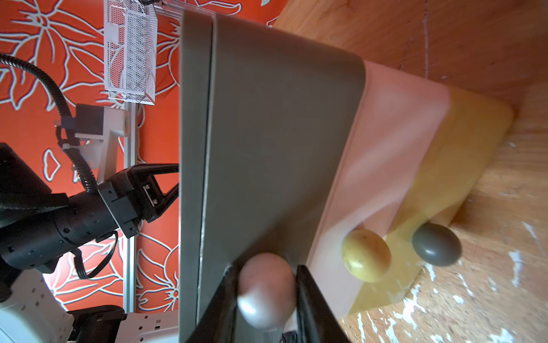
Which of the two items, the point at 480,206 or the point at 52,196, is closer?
the point at 480,206

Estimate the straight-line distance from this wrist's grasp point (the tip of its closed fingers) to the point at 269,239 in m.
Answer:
0.02

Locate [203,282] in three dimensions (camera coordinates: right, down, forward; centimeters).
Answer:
(-3.4, 5.5, 9.9)

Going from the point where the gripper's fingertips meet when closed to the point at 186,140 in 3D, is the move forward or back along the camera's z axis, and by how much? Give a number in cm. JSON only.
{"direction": "back", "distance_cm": 2.2}

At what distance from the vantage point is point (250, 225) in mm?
94

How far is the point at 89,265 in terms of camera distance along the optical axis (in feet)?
1.92

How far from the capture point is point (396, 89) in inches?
3.35

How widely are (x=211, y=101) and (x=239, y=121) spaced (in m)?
0.01

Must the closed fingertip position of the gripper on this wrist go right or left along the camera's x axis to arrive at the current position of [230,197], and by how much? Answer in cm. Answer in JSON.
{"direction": "left", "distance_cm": 1.8}

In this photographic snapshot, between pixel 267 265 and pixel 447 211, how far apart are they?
0.521 feet

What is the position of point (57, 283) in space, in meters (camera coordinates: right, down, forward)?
(-0.625, 0.320, 0.566)

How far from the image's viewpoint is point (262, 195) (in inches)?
3.53

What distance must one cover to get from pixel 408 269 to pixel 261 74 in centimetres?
20.4

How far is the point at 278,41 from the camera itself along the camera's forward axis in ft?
0.23

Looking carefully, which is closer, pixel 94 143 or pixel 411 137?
pixel 411 137

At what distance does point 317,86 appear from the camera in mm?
75

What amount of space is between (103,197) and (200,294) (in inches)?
7.22

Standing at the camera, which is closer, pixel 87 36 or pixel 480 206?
pixel 480 206

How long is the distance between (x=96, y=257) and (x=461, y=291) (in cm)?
82.7

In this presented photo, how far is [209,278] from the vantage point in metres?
0.10

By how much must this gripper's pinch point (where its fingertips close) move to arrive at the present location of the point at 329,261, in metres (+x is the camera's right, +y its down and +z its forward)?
(0.039, 0.006, 0.030)

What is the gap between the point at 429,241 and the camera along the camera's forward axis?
0.466 feet

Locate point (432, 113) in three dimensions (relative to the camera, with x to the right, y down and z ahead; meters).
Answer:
(0.083, -0.026, 0.097)

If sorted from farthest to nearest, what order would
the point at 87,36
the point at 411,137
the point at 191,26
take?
the point at 87,36 → the point at 411,137 → the point at 191,26

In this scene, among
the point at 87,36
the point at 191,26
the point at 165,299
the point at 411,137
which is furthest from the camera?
the point at 165,299

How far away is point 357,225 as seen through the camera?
12.2cm

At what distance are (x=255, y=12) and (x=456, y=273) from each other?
2.437 ft
